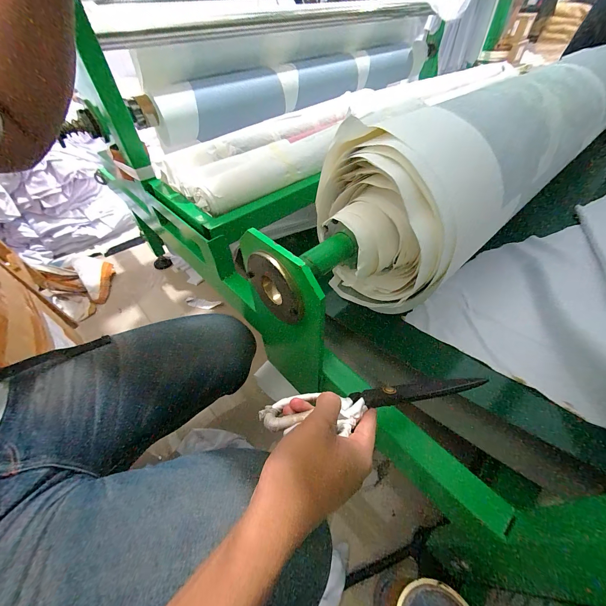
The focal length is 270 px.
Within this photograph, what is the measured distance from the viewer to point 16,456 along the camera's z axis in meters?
0.313

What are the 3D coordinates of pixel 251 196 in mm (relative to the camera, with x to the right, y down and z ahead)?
(-107, -221, 564)

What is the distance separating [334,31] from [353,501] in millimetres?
1571

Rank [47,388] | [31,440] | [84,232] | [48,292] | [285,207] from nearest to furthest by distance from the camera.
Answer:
[31,440], [47,388], [285,207], [48,292], [84,232]

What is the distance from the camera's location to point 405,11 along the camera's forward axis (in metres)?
1.210

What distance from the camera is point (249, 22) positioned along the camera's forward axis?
0.824 meters

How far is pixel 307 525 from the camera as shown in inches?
7.81

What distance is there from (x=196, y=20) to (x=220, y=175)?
535 millimetres

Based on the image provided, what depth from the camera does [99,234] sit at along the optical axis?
1.253 m

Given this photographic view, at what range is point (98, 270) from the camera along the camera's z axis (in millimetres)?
1121

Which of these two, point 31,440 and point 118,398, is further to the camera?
point 118,398

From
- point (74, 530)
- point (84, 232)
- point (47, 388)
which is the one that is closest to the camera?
point (74, 530)

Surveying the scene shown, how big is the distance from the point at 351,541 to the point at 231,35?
4.572 feet

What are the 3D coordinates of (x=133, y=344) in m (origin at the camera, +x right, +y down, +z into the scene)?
(-0.290, 0.070, 0.465)

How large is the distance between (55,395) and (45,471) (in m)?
0.103

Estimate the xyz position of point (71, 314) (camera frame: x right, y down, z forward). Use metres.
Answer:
(-0.829, 0.040, 0.976)

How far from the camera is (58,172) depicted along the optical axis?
107.7 centimetres

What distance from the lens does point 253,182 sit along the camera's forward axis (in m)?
0.565

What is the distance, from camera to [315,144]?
649mm

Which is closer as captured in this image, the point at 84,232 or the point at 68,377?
the point at 68,377

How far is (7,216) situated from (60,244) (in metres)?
0.184

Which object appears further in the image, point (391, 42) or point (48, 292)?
point (391, 42)

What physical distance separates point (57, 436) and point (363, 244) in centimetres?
46.7
